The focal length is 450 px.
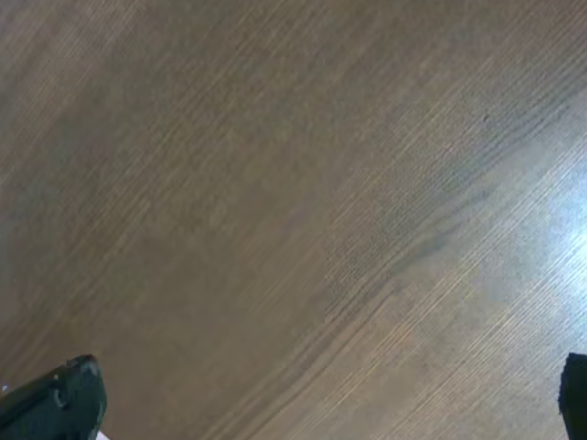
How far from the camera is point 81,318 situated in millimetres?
358

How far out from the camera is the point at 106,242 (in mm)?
349

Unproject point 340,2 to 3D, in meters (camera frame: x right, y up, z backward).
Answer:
(0.033, 0.152, -0.311)

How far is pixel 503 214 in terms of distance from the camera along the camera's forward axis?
12.34 inches

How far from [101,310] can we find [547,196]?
342 millimetres

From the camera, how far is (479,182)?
31.3 cm

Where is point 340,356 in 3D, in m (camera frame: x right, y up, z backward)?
(0.036, -0.102, -0.338)

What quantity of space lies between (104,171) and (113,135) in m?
0.03

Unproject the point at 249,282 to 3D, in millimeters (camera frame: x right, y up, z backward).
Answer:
(-33, -47, -340)

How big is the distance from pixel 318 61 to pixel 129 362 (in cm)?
26.9

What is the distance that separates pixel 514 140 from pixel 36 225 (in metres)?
0.36

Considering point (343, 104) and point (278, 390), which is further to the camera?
point (278, 390)

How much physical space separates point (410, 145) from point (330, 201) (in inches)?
2.74

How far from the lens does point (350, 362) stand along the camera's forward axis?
1.109 ft

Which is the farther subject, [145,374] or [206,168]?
[145,374]

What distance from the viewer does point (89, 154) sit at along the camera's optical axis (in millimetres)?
344

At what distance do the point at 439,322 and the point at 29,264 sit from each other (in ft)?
1.03

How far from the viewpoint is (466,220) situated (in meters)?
0.32

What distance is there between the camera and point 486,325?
323 mm

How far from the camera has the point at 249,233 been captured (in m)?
0.34
